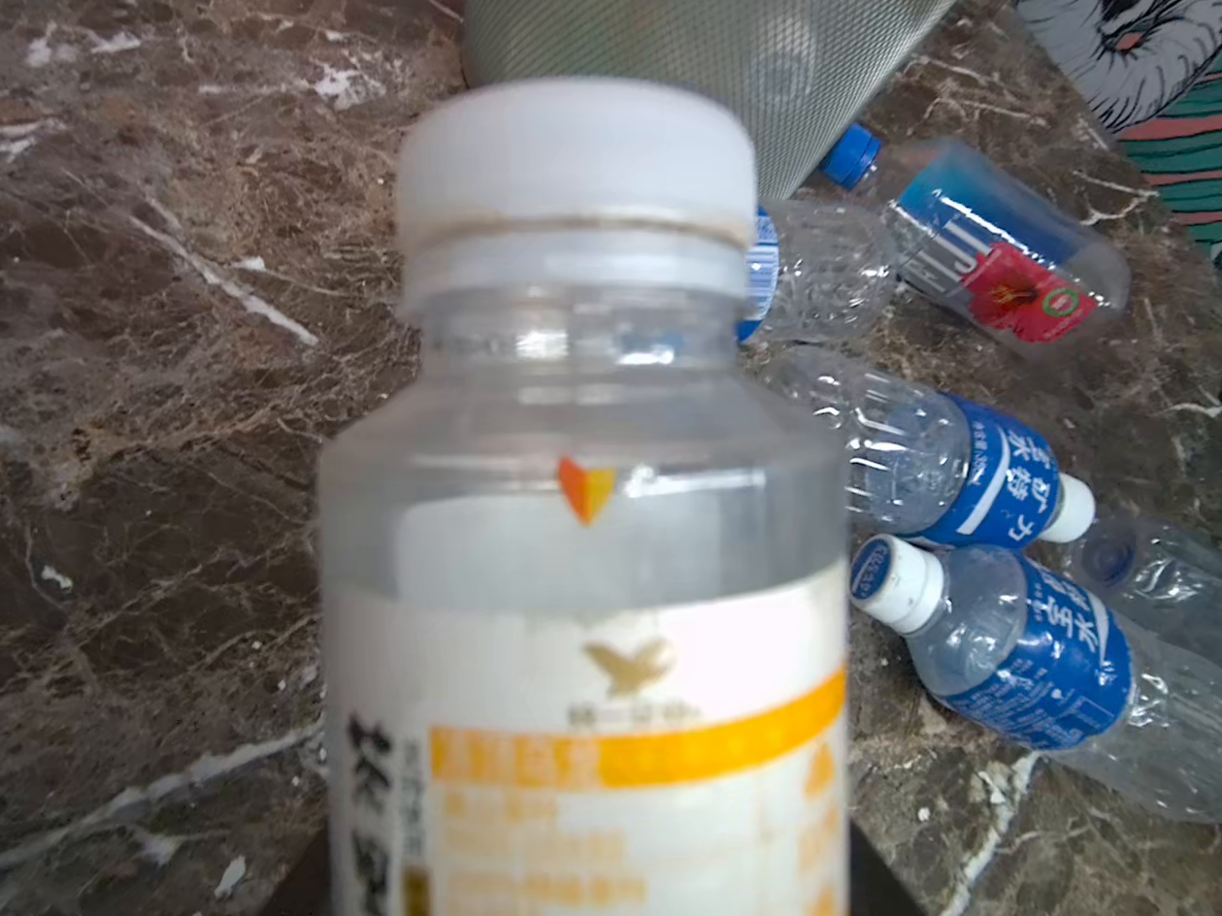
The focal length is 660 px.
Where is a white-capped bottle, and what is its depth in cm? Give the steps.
Position in the image: (1027, 656)
Opposite edges: (1025, 746), (1101, 603)
Apparent span = √((1101 − 1025)² + (746 − 603)²) = 162 px
Actual span ≈ 5.8 cm
Distance from the camera = focal length × actual span / apparent span = 660 × 5.8 / 162 = 23.6 cm
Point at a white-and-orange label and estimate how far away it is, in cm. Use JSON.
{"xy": [594, 850], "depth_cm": 5.0}
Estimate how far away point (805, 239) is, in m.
0.292
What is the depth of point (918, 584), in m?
0.245
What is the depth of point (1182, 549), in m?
0.292
